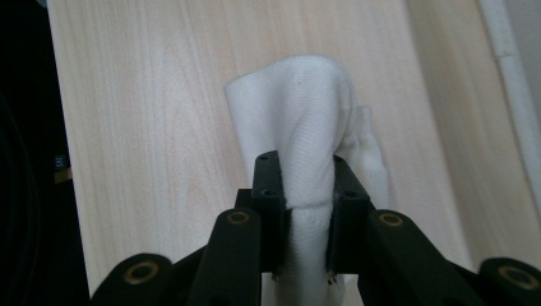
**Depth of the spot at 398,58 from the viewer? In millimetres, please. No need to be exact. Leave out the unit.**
152

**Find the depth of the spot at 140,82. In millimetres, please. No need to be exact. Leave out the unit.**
161

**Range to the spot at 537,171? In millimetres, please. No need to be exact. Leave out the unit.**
139

